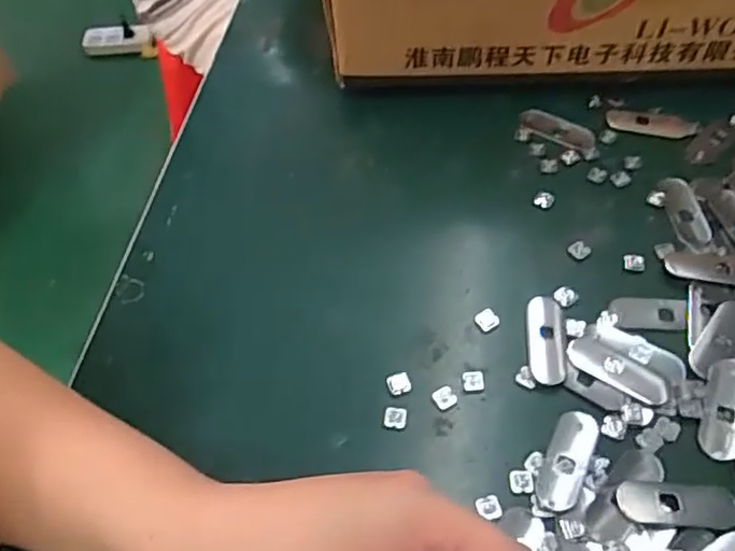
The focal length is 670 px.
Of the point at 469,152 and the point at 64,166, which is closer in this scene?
the point at 469,152

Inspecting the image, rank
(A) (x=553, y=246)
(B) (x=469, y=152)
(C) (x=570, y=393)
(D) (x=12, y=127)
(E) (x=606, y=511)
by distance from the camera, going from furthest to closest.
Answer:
(D) (x=12, y=127)
(B) (x=469, y=152)
(A) (x=553, y=246)
(C) (x=570, y=393)
(E) (x=606, y=511)

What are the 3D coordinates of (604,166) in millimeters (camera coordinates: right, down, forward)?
(143, -66, 401)

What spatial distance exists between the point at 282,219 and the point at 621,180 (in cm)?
20.4

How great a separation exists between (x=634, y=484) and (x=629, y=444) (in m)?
0.019

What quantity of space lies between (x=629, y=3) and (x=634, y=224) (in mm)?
127

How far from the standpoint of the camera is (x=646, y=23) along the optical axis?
0.392 metres

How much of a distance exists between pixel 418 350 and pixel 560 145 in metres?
0.169

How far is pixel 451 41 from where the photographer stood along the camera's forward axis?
0.407m

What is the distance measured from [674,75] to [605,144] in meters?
0.068

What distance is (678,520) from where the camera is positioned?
0.285m

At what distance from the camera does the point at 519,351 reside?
1.107 ft

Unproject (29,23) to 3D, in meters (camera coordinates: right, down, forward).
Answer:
(-1.002, -0.748, 1.974)

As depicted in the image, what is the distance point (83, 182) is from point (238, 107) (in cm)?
110.9

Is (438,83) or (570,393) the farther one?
(438,83)

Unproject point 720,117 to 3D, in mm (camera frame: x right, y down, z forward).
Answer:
(221, -99, 416)

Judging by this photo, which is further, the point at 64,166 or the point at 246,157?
the point at 64,166

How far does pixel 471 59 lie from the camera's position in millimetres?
417

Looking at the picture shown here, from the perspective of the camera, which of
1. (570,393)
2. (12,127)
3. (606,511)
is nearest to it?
(606,511)

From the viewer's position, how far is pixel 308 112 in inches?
17.64

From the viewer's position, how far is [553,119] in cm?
42.3

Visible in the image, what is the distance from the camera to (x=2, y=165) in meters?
1.372

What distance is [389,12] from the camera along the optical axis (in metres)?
0.394
